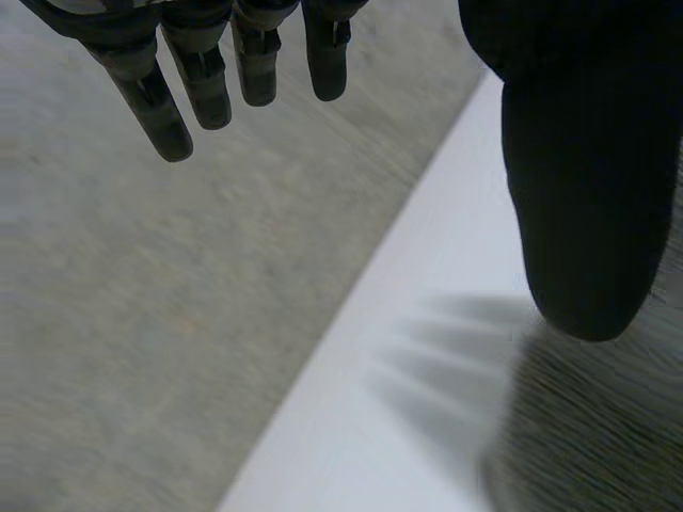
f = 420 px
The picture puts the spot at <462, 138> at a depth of 51.8 centimeters.
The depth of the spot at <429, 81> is 57.7 centimeters.
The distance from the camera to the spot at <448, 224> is 40.3 centimeters.
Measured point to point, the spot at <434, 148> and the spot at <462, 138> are 6.1 centimeters apart.
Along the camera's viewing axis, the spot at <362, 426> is 32.2 centimeters out.
